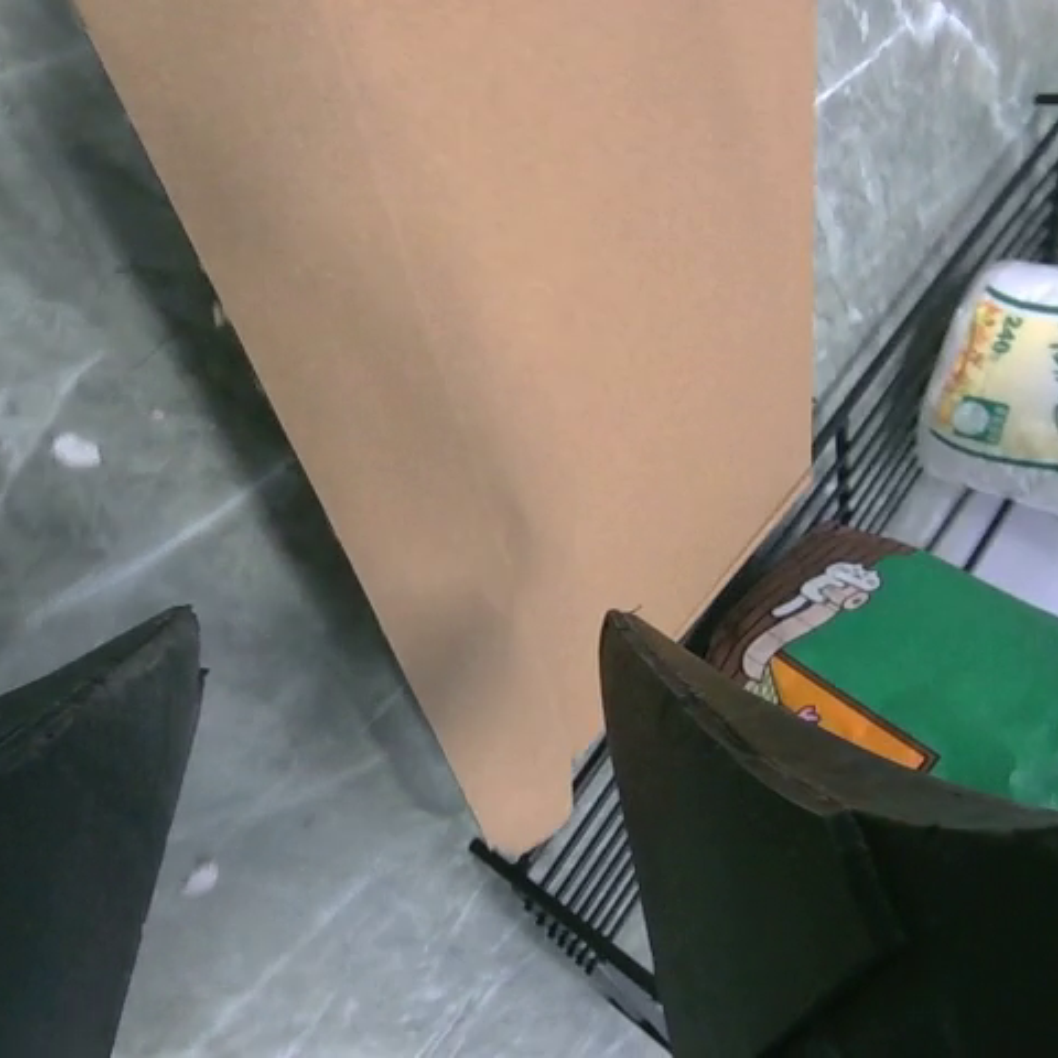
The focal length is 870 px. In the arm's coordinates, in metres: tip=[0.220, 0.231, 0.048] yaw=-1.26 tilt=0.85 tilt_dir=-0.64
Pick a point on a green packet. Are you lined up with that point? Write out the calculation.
Green packet: pixel (893, 651)
Spot straight below the gripper: (265, 552)
Gap right in the picture ~ 0.185 m
Gap up in the picture ~ -0.073 m
Picture right, in the arm's axes = (cos(yaw), sin(yaw)) = (cos(-1.26), sin(-1.26)) = (0.306, -0.952)
Picture up, in the arm's axes = (-sin(yaw), cos(yaw)) = (0.952, 0.306)
Move = gap right * picture right + gap up * picture up = 0.185 * (0.306, -0.952) + (-0.073) * (0.952, 0.306) = (-0.013, -0.198) m
Goal = tip + move = (0.220, 0.231) + (-0.013, -0.198) = (0.207, 0.033) m
Distance to move = sqrt((-0.013)**2 + (-0.198)**2) = 0.198 m
Lined up (within 0.02 m)? 0.198 >= 0.02, so no
